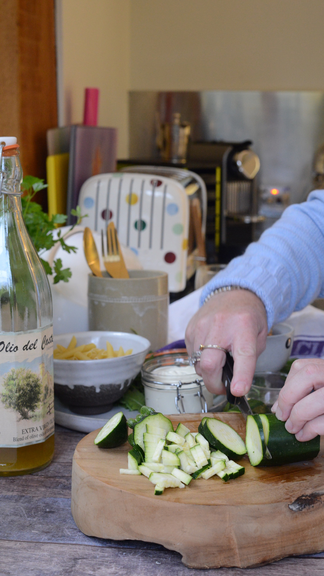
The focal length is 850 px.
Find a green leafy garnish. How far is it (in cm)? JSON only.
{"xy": [45, 226], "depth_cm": 120.5}
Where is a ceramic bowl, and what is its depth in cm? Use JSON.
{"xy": [98, 374], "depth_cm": 107.3}
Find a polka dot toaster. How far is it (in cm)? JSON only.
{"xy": [143, 218], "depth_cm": 201.1}
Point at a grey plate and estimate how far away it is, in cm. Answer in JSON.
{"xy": [86, 420], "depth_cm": 109.7}
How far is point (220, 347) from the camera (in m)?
1.12
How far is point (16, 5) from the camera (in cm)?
184.4
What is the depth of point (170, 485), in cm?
89.7
